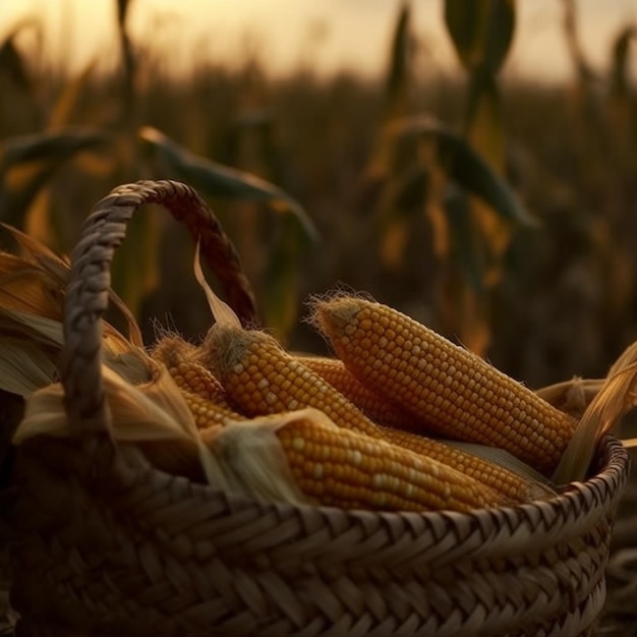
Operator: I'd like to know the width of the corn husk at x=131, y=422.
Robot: To fit around the corn husk at x=131, y=422, the fingers should spread 2.0 inches.
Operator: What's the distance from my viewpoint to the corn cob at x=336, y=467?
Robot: The corn cob at x=336, y=467 lies at roughly 47.2 inches from the camera.
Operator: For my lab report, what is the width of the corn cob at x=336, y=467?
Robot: The breadth of the corn cob at x=336, y=467 is about 1.8 inches.
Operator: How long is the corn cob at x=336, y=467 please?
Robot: The maximum extent of the corn cob at x=336, y=467 is roughly 7.2 inches.
